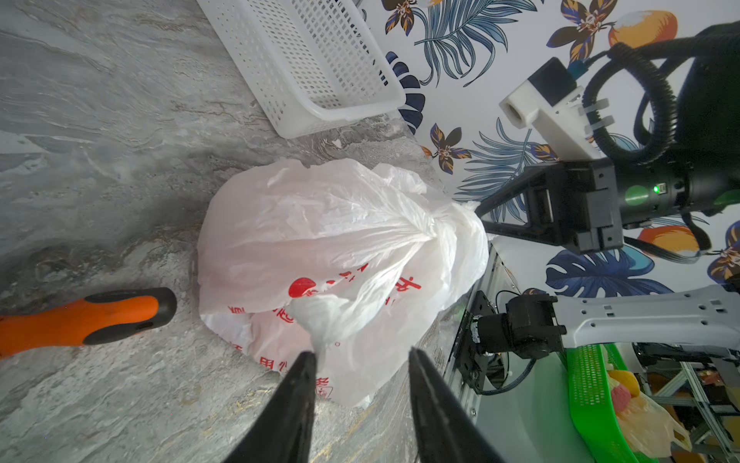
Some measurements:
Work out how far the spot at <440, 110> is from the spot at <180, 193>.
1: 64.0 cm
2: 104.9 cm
1
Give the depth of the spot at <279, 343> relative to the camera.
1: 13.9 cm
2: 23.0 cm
2
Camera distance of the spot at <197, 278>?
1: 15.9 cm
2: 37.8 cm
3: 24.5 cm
3
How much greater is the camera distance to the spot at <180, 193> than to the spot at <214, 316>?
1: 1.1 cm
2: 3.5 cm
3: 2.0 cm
2
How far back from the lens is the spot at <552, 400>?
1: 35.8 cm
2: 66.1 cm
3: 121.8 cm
2
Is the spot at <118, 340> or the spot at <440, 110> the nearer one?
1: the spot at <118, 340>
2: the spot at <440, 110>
1
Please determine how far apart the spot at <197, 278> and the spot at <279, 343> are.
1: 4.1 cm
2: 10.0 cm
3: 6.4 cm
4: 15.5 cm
2
